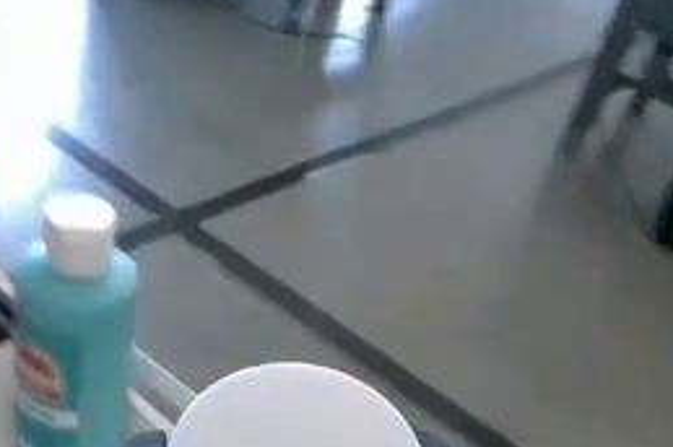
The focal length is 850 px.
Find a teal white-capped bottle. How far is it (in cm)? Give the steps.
Position in the image: (76, 274)
Edges: (16, 351), (130, 348)
Size in pixels = sqrt((130 - 16)^2 + (351 - 348)^2) = 114 px
Actual size: about 4.6 cm
Depth = focal length * actual size / size in pixels = 850 * 4.6 / 114 = 34.3 cm
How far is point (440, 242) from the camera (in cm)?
226.6
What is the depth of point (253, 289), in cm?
200.7
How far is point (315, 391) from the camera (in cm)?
9.8
